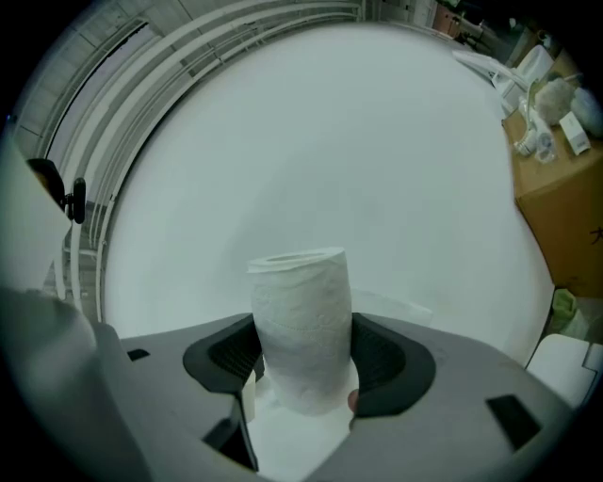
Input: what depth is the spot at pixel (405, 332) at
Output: 5.8cm.
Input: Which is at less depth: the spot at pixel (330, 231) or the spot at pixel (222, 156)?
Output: The spot at pixel (330, 231).
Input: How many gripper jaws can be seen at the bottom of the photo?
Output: There are two gripper jaws.
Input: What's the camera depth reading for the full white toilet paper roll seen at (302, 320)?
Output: 7.9cm.
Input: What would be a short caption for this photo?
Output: Gripper holding a white paper roll
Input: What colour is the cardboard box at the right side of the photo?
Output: The cardboard box is brown.
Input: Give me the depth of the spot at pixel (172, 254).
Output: 35.3cm.
